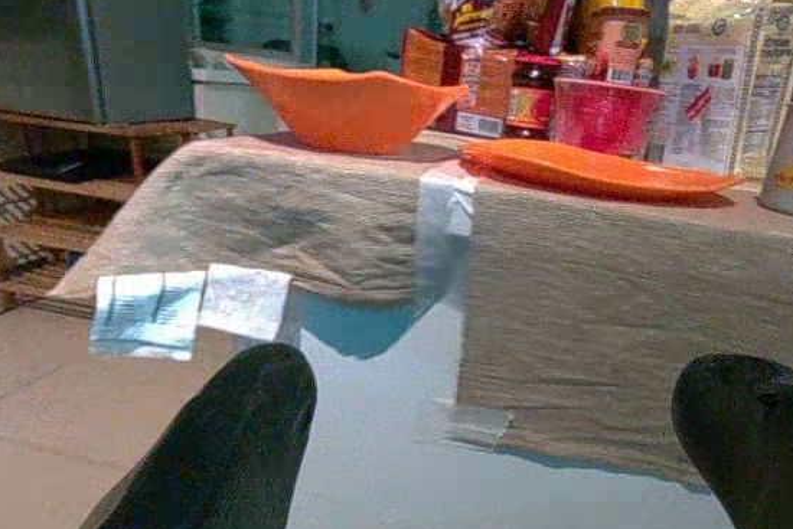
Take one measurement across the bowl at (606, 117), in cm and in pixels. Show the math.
True span ≈ 10.3 cm
Edges: (555, 109), (646, 124)
Span in the image = √((646 - 555)² + (124 - 109)²) = 92 px
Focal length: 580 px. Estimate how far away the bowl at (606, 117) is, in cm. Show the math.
Depth = focal length · true span / span in the image = 580 · 10.3 / 92 = 64.9 cm
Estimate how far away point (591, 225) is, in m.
0.394
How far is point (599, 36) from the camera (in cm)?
66.4
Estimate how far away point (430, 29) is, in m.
0.848
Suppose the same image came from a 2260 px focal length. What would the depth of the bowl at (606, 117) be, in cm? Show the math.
Depth = focal length · true span / span in the image = 2260 · 10.3 / 92 = 253.0 cm
